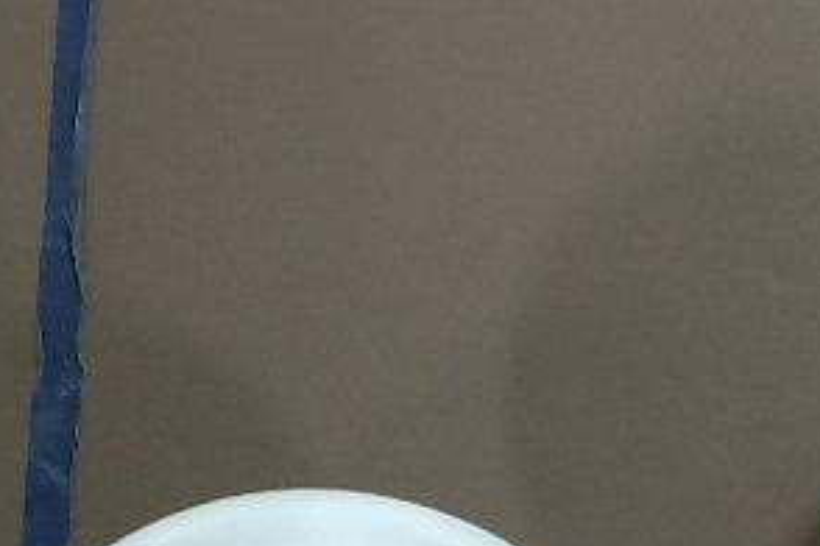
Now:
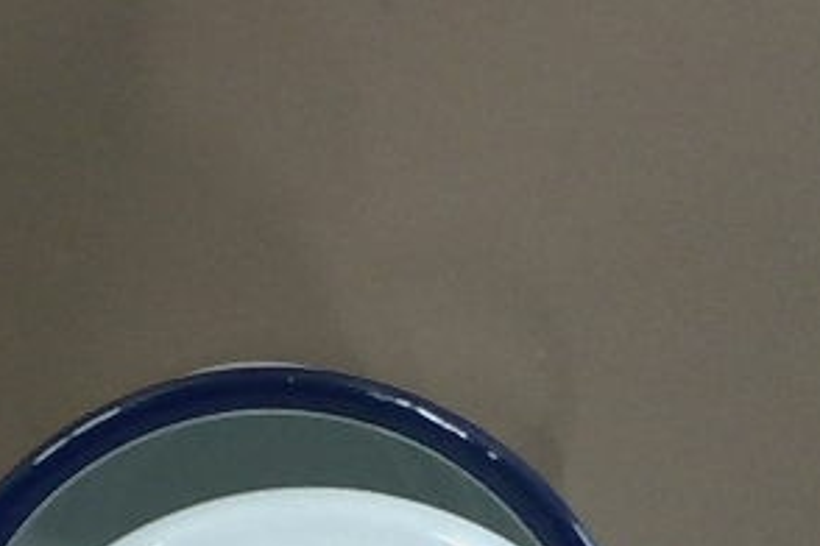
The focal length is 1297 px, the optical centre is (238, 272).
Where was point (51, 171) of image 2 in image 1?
[749, 186]
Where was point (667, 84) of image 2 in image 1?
out of view
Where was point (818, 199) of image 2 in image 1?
out of view
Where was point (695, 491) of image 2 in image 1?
out of view
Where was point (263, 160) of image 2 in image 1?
out of view
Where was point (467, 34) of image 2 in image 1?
out of view
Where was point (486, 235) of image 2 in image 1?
out of view
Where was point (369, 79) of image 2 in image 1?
out of view
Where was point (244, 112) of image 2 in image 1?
out of view
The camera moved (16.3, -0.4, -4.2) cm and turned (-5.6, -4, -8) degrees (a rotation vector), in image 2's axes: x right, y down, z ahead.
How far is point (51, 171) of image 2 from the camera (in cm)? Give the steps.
In image 1: (749, 186)
Lens distortion: small
Without the rotation = (749, 186) rotated by (5.6, 4, 8) degrees = (878, 135)
Parallax in x = 878 − 51 = 827 px
Pixels from centre = 878 − 238 = 640 px
Depth = (focal length × move right − pixels from centre × move ahead) / parallax = (1297 × 16.3 − 640 × (-4.2)) / 827 = (21141.1 − (-2688)) / 827 = 23829.1 / 827 = 28.8 cm
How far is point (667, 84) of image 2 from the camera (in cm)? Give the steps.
In image 1: out of view, so can't triangulate
Depth by eye ≈ 28.9 cm
